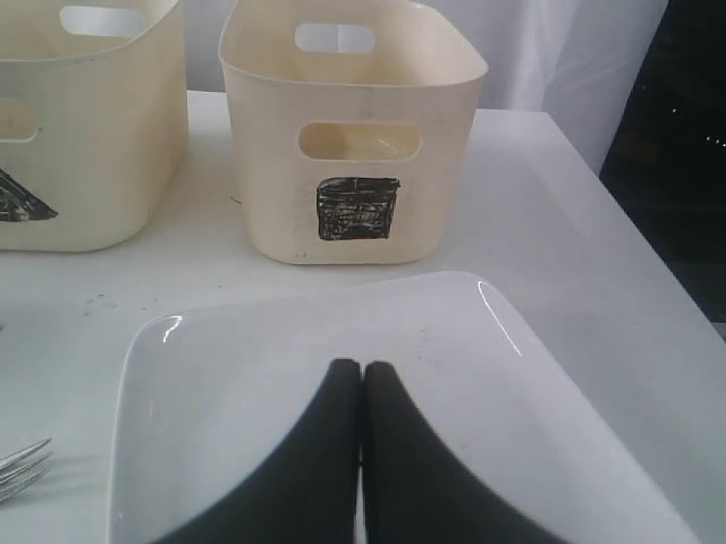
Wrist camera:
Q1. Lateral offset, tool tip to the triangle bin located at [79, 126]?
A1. Probably 17.0cm to the left.

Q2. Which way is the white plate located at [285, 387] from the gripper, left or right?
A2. Left, no doubt.

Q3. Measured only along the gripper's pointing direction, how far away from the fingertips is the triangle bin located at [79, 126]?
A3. 25.3cm more.

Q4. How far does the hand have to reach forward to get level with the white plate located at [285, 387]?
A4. About 18.4cm along the axis.

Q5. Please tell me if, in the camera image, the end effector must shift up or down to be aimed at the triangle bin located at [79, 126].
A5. Up from the camera's view.

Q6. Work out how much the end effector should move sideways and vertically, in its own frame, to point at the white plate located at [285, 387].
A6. It's 4.3cm to the left and 12.4cm down in the gripper's frame.

